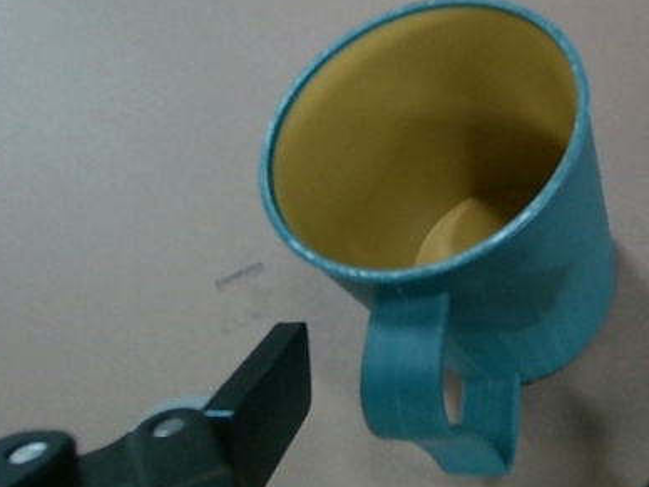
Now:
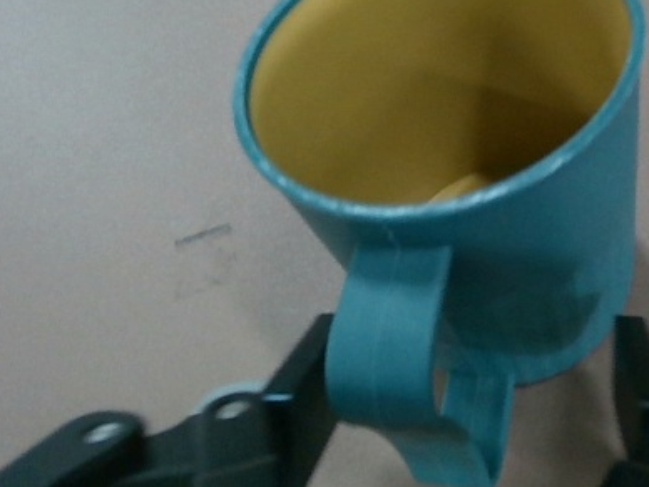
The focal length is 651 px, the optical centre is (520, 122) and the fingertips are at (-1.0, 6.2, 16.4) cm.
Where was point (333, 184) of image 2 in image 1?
[349, 232]
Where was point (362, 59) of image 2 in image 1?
[360, 123]
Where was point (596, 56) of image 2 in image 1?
[556, 99]
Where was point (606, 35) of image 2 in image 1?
[562, 86]
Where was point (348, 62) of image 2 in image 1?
[349, 129]
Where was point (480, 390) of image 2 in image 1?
[491, 390]
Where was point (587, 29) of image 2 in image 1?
[549, 80]
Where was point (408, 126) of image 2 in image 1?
[407, 166]
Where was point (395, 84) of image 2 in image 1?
[391, 136]
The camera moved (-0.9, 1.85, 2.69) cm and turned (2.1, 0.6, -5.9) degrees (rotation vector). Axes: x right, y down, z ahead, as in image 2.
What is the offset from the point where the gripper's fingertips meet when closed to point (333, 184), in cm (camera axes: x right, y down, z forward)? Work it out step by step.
Match in image 1: (349, 232)
Lens distortion: small
Corrected for the turn = (349, 232) rotated by (-2.1, -0.6, 5.9) degrees = (329, 238)
Disparity in y = 238 - 184 = 54 px
Pixels from centre = 238 - 122 = 116 px
Depth = (focal length × move down - pixels from centre × move ahead) / disparity = (651 × 1.85 - 116 × 2.69) / 54 = (1204.35 - 312.04) / 54 = 892.31 / 54 = 16.5 cm
Right of the camera = (x - centre x) × depth / focal length = (333 - 520) × 16.5 / 651 = -4.7 cm
Down from the camera = (y - centre y) × depth / focal length = (184 - 122) × 16.5 / 651 = 1.6 cm
From the fingertips = (right, down, depth) - fingertips = (-4.7, 1.6, 16.5) - (-1.0, 6.2, 16.4) = (-3.7, -4.6, 0.1) cm
Between the fingers? no
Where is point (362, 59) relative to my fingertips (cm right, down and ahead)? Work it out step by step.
Match in image 1: (360, 123)
Lens distortion: small
Corrected for the turn = (360, 123) rotated by (-2.1, -0.6, 5.9) degrees = (352, 130)
Disparity in y = 130 - 59 = 71 px
Pixels from centre = 130 - 122 = 8 px
Depth = (focal length × move down - pixels from centre × move ahead) / disparity = (651 × 1.85 - 8 × 2.69) / 71 = (1204.35 - 21.52) / 71 = 1182.83 / 71 = 16.7 cm
Right of the camera = (x - centre x) × depth / focal length = (362 - 520) × 16.7 / 651 = -4.1 cm
Down from the camera = (y - centre y) × depth / focal length = (59 - 122) × 16.7 / 651 = -1.6 cm
From the fingertips = (right, down, depth) - fingertips = (-4.1, -1.6, 16.7) - (-1.0, 6.2, 16.4) = (-3.1, -7.8, 0.3) cm
Between the fingers? no
